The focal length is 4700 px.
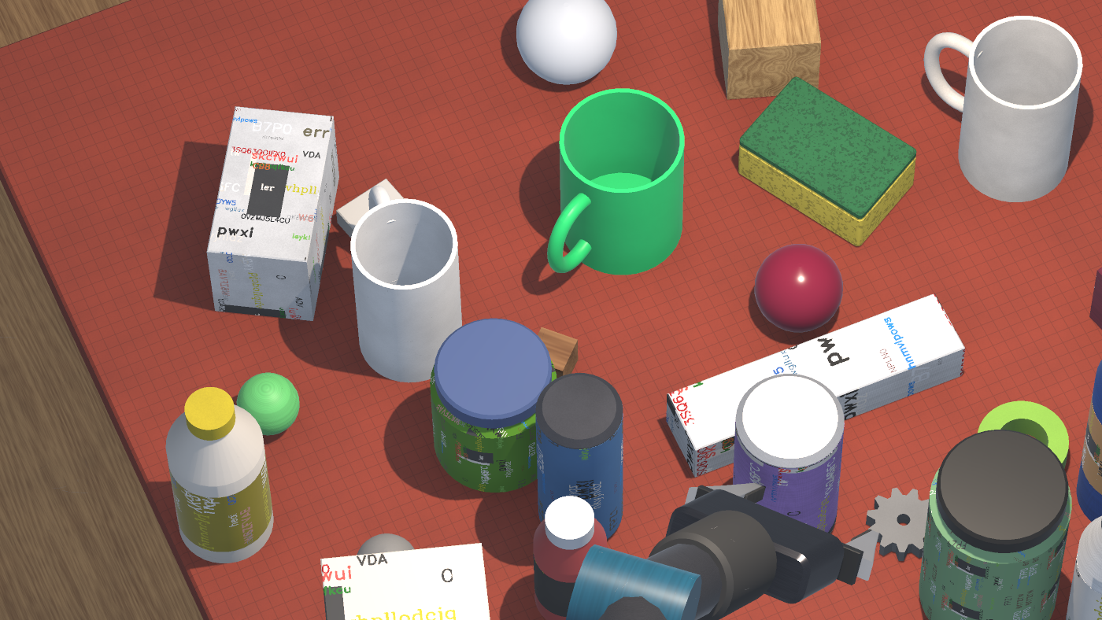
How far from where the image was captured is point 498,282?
3048 millimetres

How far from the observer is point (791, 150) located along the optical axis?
3.050 m

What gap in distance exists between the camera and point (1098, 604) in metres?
2.839

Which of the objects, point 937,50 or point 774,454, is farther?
point 937,50

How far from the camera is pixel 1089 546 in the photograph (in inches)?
110.82

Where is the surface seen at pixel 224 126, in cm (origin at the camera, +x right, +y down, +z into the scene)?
(-21.6, -12.2, 311.3)

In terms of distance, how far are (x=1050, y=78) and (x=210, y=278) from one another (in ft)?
1.841

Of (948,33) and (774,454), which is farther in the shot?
(948,33)

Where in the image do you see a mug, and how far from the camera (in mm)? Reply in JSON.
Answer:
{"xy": [404, 285], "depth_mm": 3029}

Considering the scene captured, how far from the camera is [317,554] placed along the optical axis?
294.6 centimetres

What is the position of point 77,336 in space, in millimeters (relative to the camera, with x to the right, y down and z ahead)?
(-306, 17, 3035)

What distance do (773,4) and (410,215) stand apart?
302 mm

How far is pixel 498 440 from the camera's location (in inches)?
114.31

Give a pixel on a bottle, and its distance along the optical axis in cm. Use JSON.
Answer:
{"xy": [220, 478], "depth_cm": 285.6}

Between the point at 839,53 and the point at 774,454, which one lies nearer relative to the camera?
the point at 774,454

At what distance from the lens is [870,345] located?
2978mm

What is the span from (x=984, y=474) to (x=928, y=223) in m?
0.302

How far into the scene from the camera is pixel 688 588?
2606mm

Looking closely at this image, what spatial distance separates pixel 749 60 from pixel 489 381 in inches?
12.74
